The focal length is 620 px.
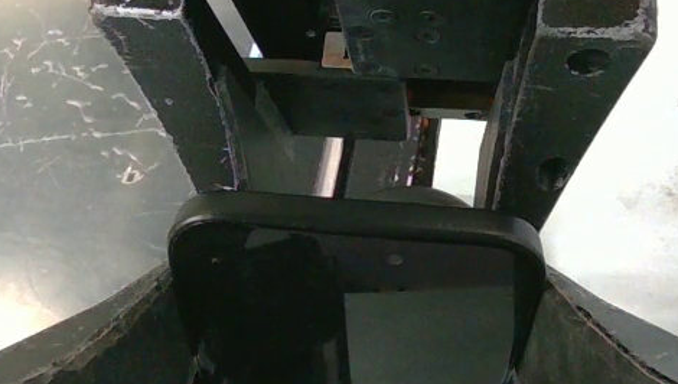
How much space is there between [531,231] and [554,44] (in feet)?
0.11

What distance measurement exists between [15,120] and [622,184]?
420 mm

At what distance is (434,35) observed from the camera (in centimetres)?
13.5

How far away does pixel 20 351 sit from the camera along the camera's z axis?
0.09m

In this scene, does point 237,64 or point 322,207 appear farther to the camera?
point 237,64

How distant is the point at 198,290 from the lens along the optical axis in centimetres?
12.1

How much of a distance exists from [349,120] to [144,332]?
9.8 centimetres

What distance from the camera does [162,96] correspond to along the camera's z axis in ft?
0.45

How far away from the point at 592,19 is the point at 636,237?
30.4cm

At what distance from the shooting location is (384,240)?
0.11m

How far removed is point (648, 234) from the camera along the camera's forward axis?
37.0 cm

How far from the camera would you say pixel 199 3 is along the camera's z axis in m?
0.12

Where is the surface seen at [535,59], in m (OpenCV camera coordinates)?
(0.036, -0.024, 0.112)

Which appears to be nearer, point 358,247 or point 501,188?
point 358,247

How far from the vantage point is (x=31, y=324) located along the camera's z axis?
1.282 ft

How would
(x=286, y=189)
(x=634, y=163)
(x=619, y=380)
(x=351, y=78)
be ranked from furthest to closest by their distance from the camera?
(x=634, y=163) → (x=286, y=189) → (x=351, y=78) → (x=619, y=380)

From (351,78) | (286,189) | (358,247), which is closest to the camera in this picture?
(358,247)

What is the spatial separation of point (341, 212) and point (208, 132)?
0.05m

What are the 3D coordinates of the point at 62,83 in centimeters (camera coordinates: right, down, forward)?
(-20.3, -8.0, 46.1)

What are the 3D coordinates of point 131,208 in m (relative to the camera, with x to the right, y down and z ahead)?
(-0.136, 0.011, 0.413)

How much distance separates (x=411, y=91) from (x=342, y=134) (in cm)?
2.9

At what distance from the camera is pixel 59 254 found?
1.334ft

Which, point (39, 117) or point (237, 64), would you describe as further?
point (39, 117)
